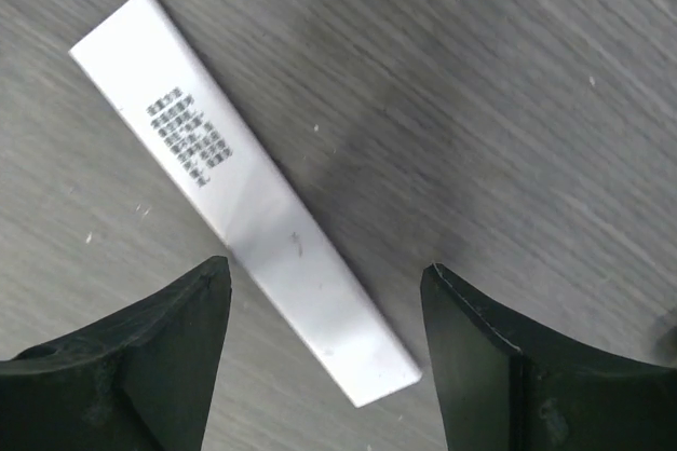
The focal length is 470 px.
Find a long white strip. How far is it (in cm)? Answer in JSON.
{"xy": [135, 57], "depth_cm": 12.8}
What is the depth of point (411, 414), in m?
0.18
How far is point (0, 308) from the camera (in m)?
0.17
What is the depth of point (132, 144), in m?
0.14
